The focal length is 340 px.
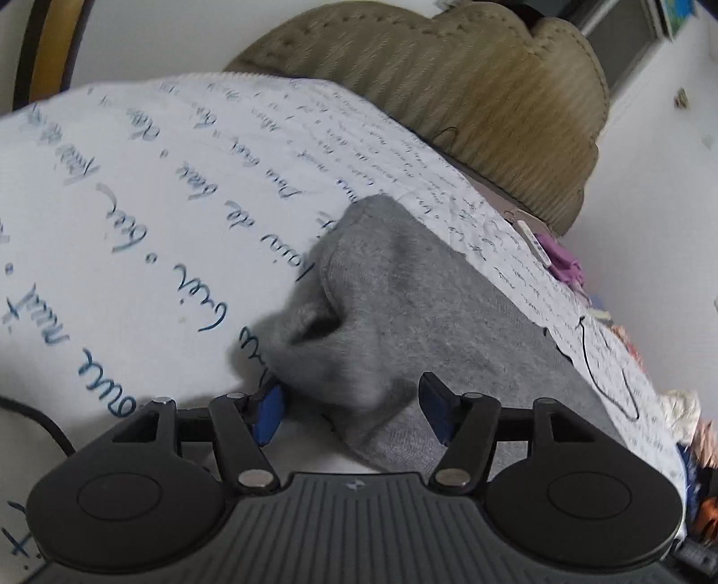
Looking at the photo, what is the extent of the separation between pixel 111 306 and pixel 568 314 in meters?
0.606

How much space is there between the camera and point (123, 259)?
0.127 meters

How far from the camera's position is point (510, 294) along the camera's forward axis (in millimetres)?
360

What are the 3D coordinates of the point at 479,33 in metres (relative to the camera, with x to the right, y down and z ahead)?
(0.361, -0.749, 0.683)

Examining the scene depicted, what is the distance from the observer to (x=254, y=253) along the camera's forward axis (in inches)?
7.02

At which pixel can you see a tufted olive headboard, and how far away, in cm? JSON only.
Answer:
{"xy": [471, 90], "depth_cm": 84.6}

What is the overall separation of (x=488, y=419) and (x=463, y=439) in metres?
0.013

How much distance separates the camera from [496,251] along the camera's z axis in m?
0.435

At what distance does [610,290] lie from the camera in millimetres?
1753

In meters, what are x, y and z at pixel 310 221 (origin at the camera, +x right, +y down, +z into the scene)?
(-0.029, -0.052, 0.226)

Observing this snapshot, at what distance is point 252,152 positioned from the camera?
23.4 cm

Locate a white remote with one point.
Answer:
(533, 240)

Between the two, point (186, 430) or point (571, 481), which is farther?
point (186, 430)

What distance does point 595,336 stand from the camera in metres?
0.549

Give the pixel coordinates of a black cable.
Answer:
(585,356)

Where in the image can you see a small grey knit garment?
(430,306)

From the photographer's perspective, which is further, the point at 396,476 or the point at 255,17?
the point at 255,17

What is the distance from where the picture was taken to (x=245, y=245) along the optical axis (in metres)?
0.178

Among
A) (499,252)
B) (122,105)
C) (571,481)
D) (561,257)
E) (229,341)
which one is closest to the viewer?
(571,481)

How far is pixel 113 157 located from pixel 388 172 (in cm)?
30.2

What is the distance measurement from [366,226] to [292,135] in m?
0.137
